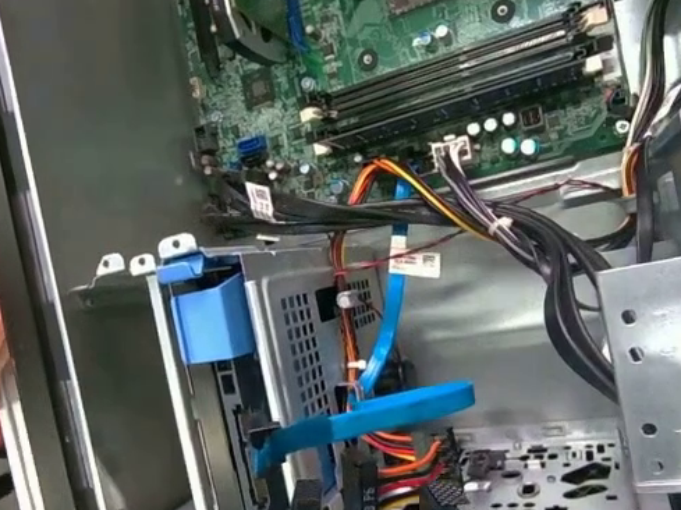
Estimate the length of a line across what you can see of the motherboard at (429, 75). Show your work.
Actual size: about 25.1 cm
Endpoints: (191, 75), (623, 75)
Size in pixels = 623 - 191 = 432 px
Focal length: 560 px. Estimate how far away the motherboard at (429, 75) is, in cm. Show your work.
Distance from the camera = focal length * actual size / size in pixels = 560 * 25.1 / 432 = 32.5 cm
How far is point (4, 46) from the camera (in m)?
0.215
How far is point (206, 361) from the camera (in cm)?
20.3
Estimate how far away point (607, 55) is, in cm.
26.2
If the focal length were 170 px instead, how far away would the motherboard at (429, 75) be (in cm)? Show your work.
Distance from the camera = focal length * actual size / size in pixels = 170 * 25.1 / 432 = 9.9 cm
